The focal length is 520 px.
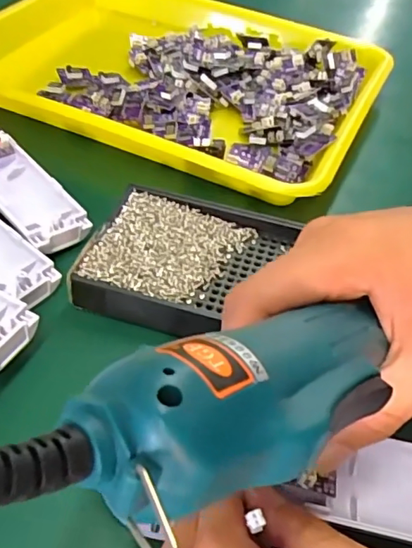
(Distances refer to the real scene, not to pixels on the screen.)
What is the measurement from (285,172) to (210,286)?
122 mm

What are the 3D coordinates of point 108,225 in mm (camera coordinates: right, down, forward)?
(-57, -28, 302)

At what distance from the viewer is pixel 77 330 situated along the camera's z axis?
0.923 feet

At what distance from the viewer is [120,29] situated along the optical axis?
1.844 ft

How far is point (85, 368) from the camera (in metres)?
0.272

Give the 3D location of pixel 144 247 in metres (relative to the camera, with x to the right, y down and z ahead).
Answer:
(-0.035, -0.015, 0.298)

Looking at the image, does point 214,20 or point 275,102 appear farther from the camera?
point 214,20

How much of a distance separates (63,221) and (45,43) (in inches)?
11.62

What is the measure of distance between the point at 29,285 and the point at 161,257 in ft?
0.242

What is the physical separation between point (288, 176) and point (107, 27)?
31.4cm

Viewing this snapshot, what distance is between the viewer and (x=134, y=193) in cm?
33.0

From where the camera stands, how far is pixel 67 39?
54.6 centimetres

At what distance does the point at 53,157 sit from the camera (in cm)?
40.6

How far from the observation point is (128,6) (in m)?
0.557

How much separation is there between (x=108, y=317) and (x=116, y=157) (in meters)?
0.159

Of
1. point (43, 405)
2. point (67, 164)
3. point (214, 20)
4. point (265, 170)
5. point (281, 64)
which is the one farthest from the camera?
point (214, 20)

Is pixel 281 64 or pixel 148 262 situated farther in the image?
pixel 281 64

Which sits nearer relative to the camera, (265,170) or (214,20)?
(265,170)

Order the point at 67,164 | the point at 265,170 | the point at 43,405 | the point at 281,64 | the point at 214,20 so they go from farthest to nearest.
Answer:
1. the point at 214,20
2. the point at 281,64
3. the point at 67,164
4. the point at 265,170
5. the point at 43,405

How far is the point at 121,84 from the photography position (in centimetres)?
44.3

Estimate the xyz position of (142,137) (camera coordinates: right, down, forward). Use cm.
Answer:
(-4.4, -9.3, 36.6)

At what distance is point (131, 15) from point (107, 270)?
37.9 centimetres

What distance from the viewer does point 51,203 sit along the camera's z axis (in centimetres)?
33.1
